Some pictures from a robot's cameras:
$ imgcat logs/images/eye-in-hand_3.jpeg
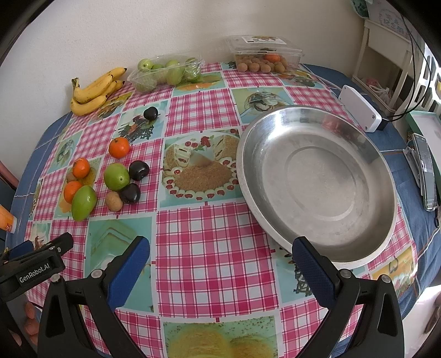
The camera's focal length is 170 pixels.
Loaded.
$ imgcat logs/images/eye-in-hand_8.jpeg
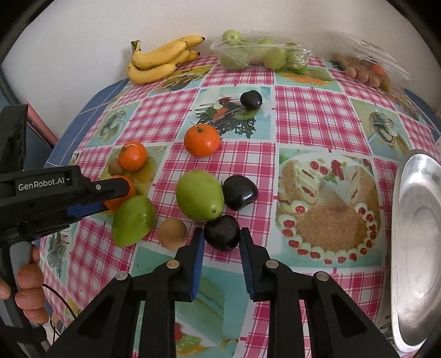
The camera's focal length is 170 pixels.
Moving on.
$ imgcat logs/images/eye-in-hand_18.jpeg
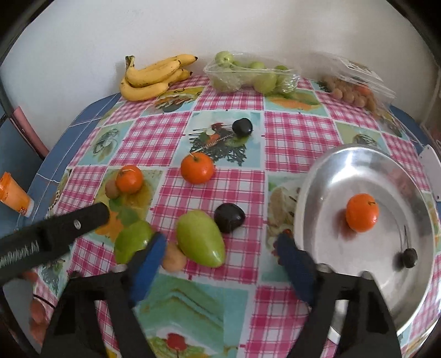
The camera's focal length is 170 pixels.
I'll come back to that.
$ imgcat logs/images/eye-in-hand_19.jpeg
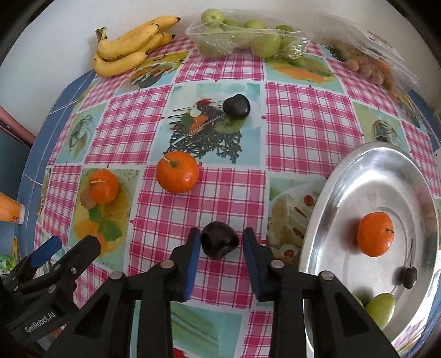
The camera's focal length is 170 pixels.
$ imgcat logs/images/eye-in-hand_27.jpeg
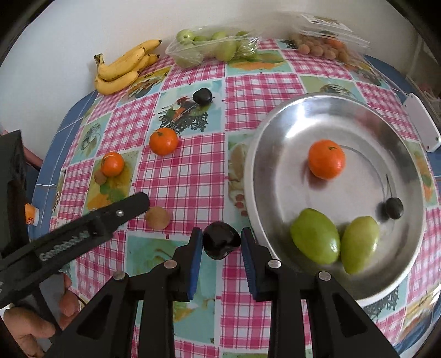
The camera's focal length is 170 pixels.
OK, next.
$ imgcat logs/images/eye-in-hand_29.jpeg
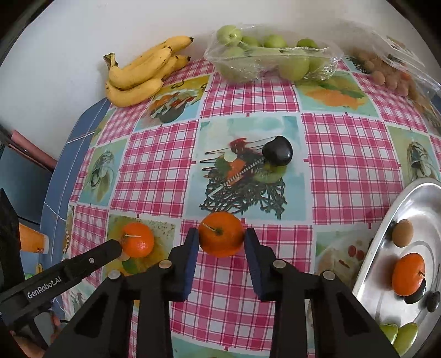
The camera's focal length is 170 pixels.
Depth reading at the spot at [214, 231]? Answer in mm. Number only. 122
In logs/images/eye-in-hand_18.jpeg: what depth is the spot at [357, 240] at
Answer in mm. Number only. 133
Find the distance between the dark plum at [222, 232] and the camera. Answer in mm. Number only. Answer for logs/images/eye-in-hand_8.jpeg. 119
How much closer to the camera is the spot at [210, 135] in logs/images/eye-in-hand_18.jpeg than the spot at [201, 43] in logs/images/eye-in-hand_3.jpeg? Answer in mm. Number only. 113
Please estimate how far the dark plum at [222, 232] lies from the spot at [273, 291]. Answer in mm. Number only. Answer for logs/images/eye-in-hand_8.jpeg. 62
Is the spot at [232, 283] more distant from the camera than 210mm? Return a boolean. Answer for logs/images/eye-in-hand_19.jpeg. false
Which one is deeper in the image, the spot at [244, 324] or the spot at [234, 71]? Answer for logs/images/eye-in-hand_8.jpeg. spot at [234, 71]
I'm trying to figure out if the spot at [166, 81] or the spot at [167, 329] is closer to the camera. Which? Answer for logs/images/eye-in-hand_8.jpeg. spot at [167, 329]
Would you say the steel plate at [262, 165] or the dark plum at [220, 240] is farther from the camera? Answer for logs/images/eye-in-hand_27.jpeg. steel plate
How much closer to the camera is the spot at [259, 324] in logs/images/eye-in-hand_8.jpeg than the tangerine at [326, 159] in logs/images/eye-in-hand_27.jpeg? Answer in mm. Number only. 35
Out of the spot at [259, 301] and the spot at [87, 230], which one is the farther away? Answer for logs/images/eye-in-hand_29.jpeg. spot at [87, 230]
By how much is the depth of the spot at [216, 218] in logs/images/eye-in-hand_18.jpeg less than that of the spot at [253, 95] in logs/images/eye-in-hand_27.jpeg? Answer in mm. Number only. 64
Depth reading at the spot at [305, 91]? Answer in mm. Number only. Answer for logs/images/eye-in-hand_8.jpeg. 202
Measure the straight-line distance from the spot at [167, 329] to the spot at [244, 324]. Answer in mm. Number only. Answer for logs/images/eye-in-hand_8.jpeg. 93
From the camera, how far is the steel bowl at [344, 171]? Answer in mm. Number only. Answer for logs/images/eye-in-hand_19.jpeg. 107
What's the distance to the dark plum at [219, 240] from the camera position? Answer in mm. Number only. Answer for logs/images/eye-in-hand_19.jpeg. 119
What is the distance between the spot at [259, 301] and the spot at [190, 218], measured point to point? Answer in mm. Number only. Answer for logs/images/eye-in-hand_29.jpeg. 103
